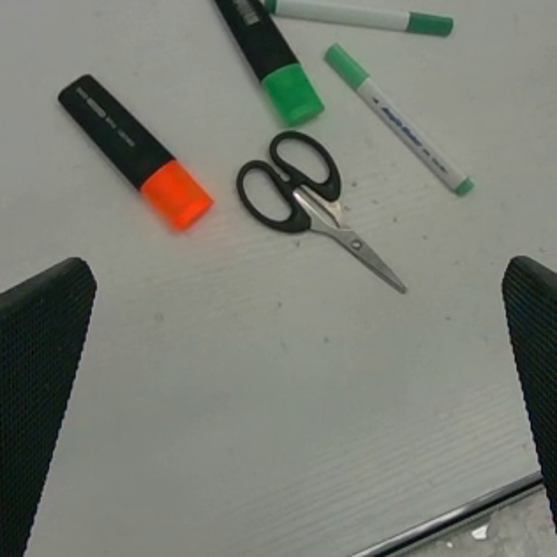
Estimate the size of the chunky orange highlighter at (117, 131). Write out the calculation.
Actual span ≈ 10.4 cm
Opposite edges: (72, 83), (197, 218)
Span in pixels = √((197 - 72)² + (218 - 83)²) = 184 px
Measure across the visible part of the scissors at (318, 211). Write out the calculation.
Actual span ≈ 10.5 cm
Opposite edges: (269, 162), (398, 291)
Span in pixels = √((398 - 269)² + (291 - 162)²) = 182 px
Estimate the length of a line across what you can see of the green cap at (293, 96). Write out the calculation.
Actual span ≈ 3.6 cm
Opposite edges: (277, 69), (307, 120)
Span in pixels = √((307 - 277)² + (120 - 69)²) = 59 px
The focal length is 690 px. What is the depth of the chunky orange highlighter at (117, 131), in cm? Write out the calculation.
Depth = focal length × actual span / span in pixels = 690 × 10.4 / 184 = 39.0 cm
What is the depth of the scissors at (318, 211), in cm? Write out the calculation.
Depth = focal length × actual span / span in pixels = 690 × 10.5 / 182 = 39.8 cm
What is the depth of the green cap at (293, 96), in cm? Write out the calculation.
Depth = focal length × actual span / span in pixels = 690 × 3.6 / 59 = 42.1 cm
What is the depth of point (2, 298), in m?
0.121
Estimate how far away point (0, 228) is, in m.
0.364
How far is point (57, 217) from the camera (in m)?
0.371
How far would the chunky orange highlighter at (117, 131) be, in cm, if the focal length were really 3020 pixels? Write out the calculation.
Depth = focal length × actual span / span in pixels = 3020 × 10.4 / 184 = 170.7 cm
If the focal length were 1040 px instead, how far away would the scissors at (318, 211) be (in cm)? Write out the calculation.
Depth = focal length × actual span / span in pixels = 1040 × 10.5 / 182 = 60.0 cm
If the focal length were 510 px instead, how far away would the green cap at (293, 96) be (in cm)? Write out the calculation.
Depth = focal length × actual span / span in pixels = 510 × 3.6 / 59 = 31.1 cm
